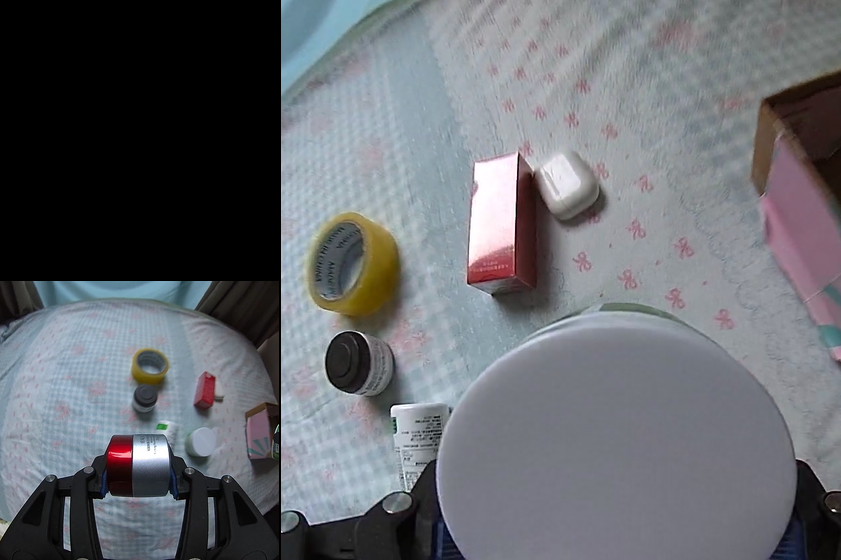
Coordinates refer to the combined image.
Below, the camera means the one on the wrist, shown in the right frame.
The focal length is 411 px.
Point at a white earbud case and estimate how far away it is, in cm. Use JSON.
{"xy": [566, 185], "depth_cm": 31.4}
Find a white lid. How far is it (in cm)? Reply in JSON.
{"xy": [615, 461], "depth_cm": 7.2}
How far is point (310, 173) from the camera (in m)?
0.40
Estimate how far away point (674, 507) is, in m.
0.07
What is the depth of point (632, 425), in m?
0.07
